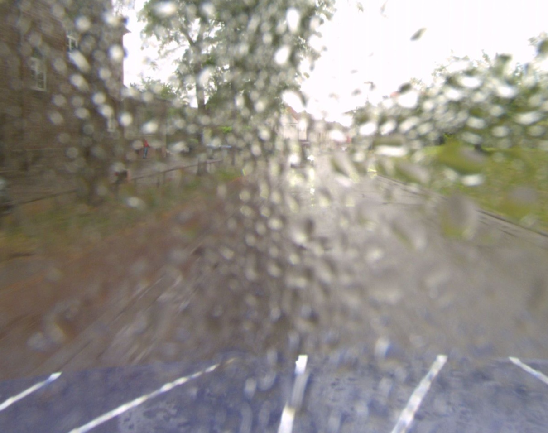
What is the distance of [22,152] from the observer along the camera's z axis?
19.9m

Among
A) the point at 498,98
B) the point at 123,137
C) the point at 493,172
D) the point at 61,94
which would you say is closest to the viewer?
the point at 493,172

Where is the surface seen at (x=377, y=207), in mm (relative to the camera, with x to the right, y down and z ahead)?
(2744, -274, 10684)

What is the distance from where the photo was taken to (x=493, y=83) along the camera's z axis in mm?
17754

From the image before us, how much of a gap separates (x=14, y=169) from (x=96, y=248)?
1560 cm

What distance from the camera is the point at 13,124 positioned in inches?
759

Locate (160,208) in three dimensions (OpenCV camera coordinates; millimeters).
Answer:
(-2753, -268, 10533)

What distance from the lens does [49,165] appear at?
22.0m

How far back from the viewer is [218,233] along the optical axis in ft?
27.0

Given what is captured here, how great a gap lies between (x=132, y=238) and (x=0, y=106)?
15031mm

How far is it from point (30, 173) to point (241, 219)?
1512cm

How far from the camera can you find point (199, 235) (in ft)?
26.0

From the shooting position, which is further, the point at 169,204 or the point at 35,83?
the point at 35,83

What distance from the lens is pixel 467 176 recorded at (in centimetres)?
1500

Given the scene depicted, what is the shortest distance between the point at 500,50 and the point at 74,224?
70.6 ft

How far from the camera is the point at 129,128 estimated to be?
1223 inches

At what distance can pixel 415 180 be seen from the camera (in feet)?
59.3

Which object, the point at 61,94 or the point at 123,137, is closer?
the point at 61,94

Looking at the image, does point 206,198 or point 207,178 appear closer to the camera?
point 206,198

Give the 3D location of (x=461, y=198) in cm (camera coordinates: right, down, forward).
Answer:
(569, -55, 1210)

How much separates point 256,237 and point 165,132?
33572mm

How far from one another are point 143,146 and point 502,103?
1054 inches

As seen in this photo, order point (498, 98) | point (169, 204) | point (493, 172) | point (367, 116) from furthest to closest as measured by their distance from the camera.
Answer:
point (367, 116), point (498, 98), point (493, 172), point (169, 204)
